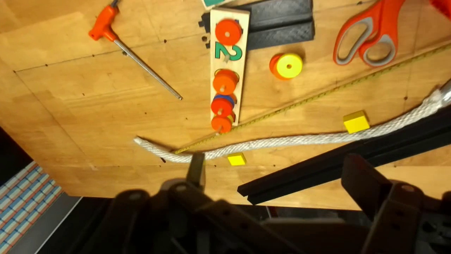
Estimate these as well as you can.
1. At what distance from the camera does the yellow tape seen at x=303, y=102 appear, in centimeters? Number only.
42.8
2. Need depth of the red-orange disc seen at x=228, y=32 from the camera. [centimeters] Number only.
35.5
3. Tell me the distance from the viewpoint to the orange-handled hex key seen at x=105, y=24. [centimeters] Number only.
41.9
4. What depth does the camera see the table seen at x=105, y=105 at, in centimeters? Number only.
56.6
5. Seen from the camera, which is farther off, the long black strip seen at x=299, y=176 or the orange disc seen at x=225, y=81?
long black strip
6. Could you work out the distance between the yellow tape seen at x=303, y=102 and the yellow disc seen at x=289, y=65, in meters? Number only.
0.076
